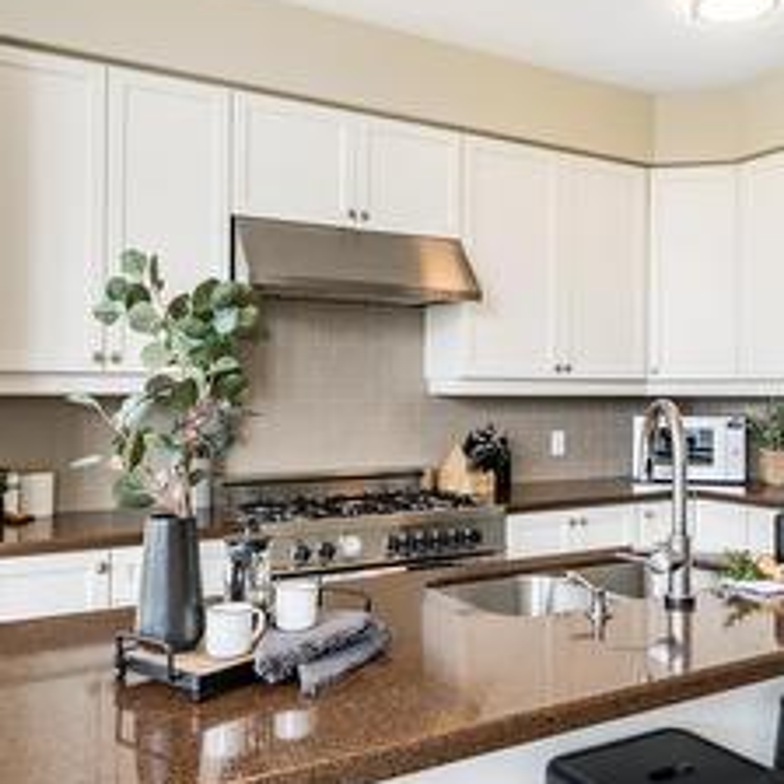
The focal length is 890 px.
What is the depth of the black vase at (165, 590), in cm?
139.8
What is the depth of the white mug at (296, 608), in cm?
152.0
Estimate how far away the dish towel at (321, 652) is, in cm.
139.4
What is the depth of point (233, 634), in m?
1.384
